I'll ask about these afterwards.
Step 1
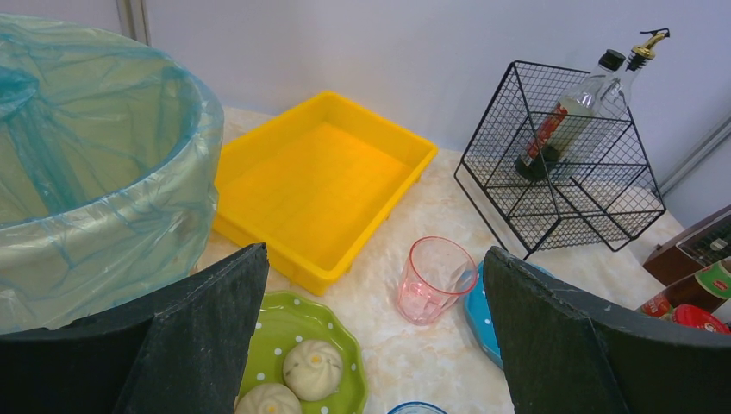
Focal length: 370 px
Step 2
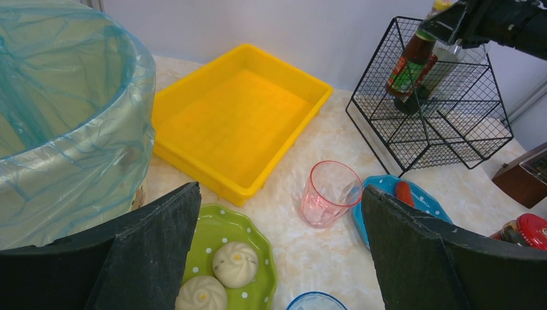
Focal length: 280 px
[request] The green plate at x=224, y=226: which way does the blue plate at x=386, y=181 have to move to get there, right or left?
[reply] left
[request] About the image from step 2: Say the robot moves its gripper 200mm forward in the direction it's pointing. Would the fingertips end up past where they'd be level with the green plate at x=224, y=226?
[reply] yep
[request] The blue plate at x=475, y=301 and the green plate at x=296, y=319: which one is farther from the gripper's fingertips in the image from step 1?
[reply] blue plate
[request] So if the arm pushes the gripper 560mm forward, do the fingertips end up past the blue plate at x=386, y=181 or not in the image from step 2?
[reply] yep
